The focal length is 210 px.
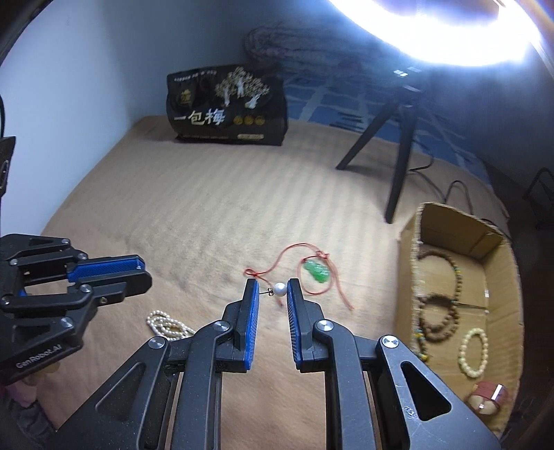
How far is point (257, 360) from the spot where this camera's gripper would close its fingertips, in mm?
94

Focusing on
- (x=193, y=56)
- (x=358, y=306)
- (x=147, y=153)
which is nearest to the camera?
(x=358, y=306)

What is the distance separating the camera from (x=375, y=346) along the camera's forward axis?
6.8 centimetres

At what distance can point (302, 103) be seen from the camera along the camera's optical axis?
524 mm

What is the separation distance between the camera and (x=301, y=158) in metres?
0.343

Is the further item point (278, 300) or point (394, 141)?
point (394, 141)

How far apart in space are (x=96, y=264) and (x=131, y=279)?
0.095 feet

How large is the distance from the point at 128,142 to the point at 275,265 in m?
0.521

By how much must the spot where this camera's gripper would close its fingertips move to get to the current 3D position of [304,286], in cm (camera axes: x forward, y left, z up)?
(8.3, -3.1, -2.1)

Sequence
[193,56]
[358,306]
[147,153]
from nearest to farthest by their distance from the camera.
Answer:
[358,306]
[147,153]
[193,56]

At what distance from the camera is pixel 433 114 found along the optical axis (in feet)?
1.878

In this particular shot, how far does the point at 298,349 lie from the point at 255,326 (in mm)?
26

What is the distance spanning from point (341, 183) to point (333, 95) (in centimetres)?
47.3

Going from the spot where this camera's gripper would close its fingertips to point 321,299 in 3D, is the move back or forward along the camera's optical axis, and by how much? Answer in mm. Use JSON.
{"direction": "forward", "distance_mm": 73}

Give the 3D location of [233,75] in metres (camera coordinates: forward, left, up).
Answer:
(0.286, 0.066, 0.259)

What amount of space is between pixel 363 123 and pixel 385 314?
0.455 metres

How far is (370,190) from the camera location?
11.55 inches

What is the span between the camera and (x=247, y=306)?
0.310 ft

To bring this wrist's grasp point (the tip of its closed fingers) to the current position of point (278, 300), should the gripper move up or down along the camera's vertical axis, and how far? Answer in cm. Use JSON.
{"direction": "down", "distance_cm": 3.4}

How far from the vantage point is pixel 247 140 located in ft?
1.206

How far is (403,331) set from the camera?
0.137 metres

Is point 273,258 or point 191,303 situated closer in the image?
point 191,303

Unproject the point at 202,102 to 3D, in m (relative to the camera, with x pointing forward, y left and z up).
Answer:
(0.330, 0.132, 0.237)

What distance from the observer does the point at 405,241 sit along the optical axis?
0.201 meters

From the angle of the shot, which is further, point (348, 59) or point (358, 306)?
point (348, 59)

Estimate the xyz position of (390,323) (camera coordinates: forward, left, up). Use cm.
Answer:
(17.7, -12.0, -9.6)

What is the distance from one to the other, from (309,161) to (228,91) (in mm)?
191
